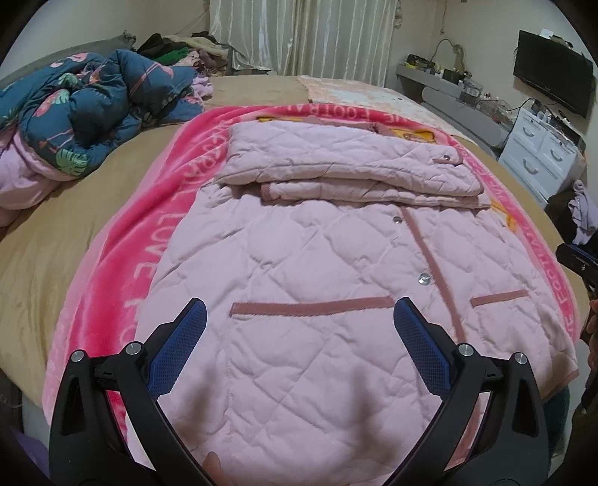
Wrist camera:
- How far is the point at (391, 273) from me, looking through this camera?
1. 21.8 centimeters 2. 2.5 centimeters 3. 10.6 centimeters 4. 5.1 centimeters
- 1
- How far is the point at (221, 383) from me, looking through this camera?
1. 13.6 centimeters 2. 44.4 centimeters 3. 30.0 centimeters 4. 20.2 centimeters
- 1
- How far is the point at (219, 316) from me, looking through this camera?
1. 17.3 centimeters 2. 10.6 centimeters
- 1
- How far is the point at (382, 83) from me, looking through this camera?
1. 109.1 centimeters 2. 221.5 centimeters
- 2
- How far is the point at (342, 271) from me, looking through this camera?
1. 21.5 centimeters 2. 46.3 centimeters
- 1
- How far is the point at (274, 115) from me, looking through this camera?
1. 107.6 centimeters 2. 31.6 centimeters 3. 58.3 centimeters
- 3
